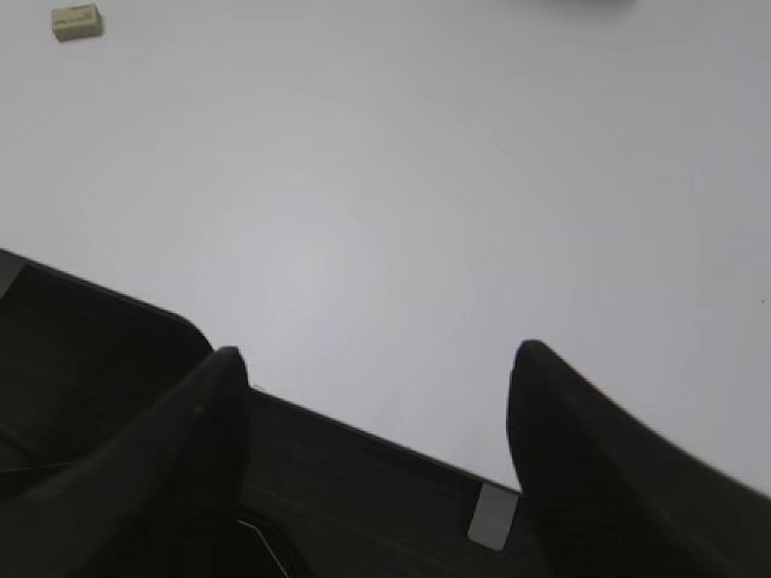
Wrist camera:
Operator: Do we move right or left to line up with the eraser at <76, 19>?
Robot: The eraser at <76, 19>? left.
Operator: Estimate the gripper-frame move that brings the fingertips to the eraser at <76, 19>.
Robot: It's 208 mm to the left, 58 mm up and 360 mm forward in the gripper's frame.
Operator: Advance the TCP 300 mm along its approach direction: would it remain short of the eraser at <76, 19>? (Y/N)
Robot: Y
